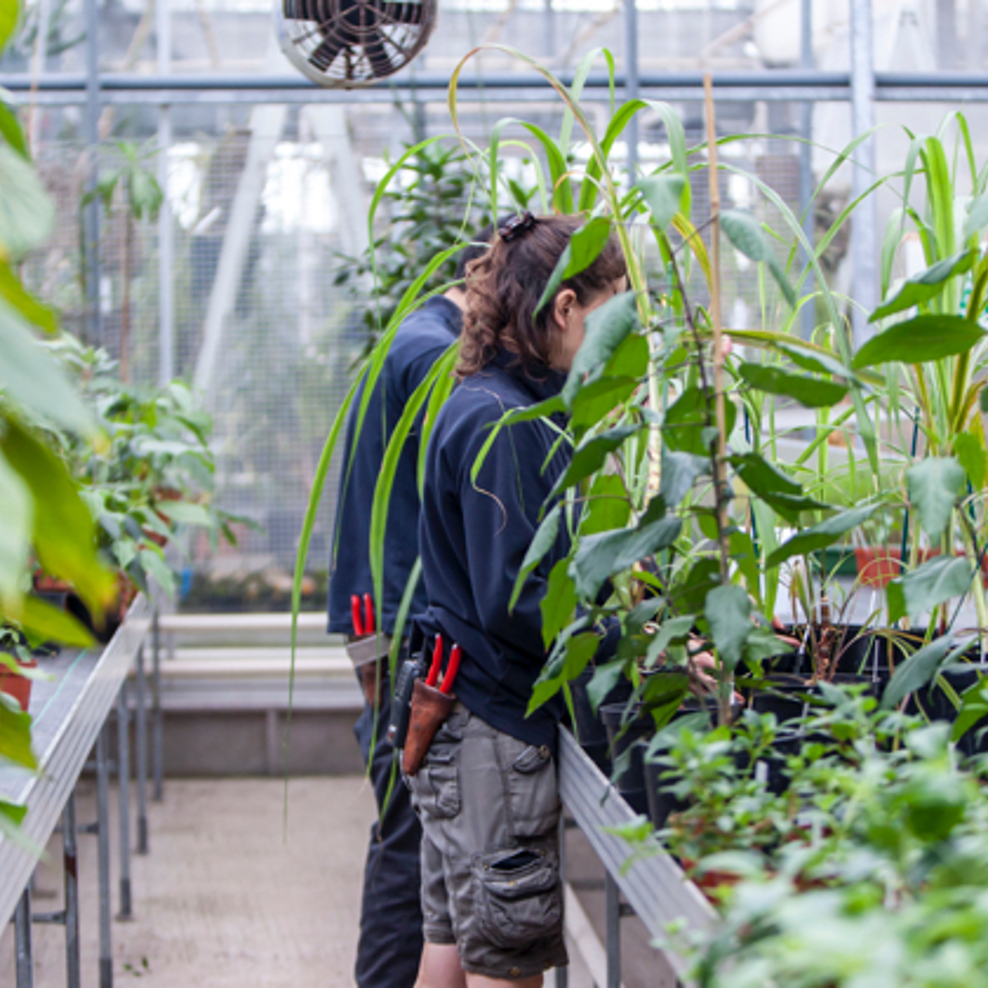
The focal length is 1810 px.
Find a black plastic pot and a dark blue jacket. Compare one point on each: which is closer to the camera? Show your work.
Black plastic pot: at (659, 768), depth ~ 255.0 cm
Dark blue jacket: at (495, 546), depth ~ 308.5 cm
Depths: 255.0 < 308.5
Answer: black plastic pot
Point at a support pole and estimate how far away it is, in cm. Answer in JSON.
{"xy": [123, 800], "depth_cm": 493.3}
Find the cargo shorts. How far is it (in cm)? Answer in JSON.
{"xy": [490, 850], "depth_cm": 322.9}
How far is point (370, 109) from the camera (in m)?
6.67
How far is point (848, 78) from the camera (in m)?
6.65
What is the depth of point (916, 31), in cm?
670.1
